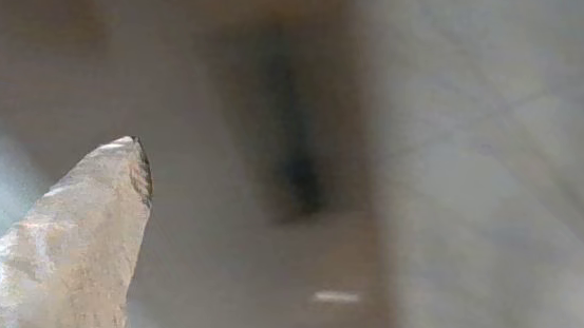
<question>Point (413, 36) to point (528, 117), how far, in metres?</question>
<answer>0.358 metres</answer>
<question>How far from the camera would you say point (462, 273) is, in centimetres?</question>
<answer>134.7 centimetres</answer>
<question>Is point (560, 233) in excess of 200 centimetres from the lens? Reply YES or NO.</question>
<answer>NO</answer>
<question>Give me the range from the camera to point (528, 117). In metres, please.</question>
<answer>1.524 metres</answer>
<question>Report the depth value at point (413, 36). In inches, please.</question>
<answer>66.7 inches</answer>
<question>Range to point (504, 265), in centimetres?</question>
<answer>134.2 centimetres</answer>
